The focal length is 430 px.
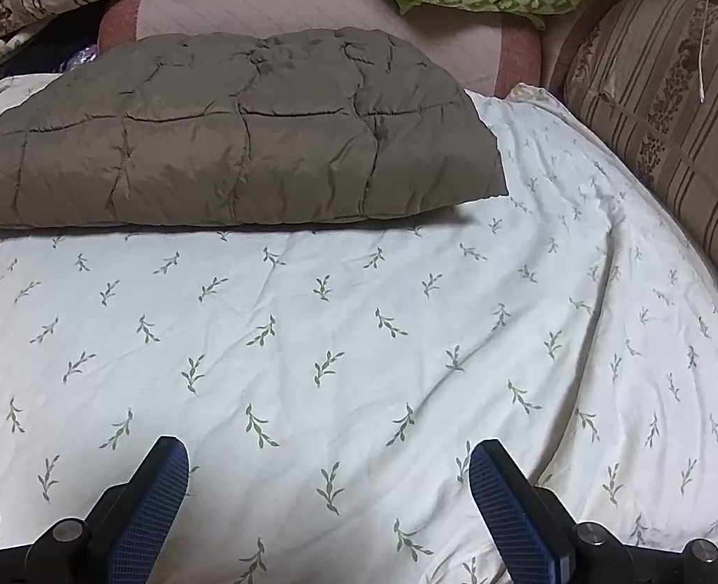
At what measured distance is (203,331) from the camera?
0.259m

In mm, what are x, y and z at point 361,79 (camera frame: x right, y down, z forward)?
(5, -195, 361)

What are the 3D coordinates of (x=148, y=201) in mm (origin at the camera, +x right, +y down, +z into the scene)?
(-158, -71, 294)

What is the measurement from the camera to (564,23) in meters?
0.629

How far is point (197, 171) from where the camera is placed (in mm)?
291

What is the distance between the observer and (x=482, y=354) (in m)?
0.263

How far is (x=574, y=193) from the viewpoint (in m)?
0.449

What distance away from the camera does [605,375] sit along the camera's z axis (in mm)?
234

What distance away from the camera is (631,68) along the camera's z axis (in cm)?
52.2

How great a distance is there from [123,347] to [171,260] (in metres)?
0.089

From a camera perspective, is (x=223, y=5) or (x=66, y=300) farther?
(x=223, y=5)

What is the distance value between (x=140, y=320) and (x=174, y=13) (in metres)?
0.606

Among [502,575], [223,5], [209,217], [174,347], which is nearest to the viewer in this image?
[502,575]

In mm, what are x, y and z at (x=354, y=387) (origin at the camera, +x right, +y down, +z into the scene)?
(-2, 55, 242)

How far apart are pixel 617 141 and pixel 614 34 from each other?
8.41 inches

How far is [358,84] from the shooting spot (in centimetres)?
35.4

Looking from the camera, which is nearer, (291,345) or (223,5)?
(291,345)

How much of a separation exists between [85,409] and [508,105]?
0.706 metres

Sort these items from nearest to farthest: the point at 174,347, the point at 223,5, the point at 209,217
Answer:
1. the point at 174,347
2. the point at 209,217
3. the point at 223,5

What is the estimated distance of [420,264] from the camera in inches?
13.00

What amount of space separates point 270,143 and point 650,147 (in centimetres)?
54.8

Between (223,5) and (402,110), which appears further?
(223,5)

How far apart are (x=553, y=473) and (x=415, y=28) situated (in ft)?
2.257
